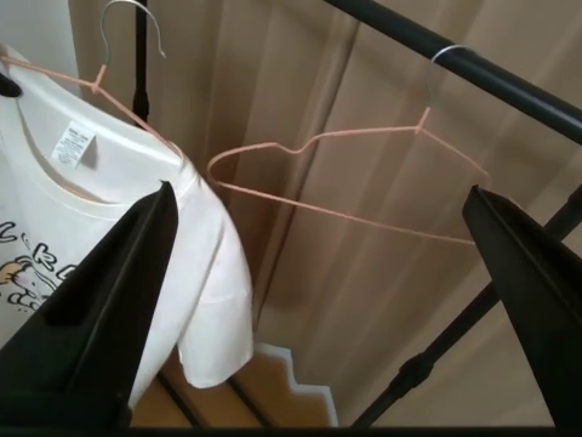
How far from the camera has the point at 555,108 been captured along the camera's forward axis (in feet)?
1.01

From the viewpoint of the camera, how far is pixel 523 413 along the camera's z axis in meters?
0.79

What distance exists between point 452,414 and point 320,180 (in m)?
0.66

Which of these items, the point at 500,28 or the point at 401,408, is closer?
the point at 500,28

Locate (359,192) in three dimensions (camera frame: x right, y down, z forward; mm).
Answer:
(155, -58, 876)

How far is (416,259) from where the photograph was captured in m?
0.85

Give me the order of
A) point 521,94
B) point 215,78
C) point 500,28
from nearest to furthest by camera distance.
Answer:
point 521,94 → point 500,28 → point 215,78

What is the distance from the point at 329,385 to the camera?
1322mm

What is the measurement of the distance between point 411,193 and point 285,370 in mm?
868

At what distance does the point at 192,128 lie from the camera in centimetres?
116.8

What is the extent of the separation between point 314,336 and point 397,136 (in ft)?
2.32

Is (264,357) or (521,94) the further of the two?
(264,357)

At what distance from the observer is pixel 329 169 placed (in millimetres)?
901

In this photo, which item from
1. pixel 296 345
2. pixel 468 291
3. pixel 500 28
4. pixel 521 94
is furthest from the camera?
pixel 296 345

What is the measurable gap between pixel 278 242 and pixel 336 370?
487mm

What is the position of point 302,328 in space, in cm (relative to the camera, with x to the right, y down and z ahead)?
(3.9, 36.3, 127.4)

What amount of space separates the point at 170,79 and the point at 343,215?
661 mm

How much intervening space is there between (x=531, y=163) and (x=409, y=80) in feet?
0.81

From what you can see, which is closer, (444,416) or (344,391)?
(444,416)

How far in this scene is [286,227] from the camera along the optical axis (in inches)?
42.71

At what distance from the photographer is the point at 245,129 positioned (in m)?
1.04

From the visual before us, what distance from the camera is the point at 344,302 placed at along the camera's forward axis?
105.2 cm

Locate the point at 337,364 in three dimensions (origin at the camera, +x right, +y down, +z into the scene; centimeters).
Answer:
(15.1, 47.3, 124.5)
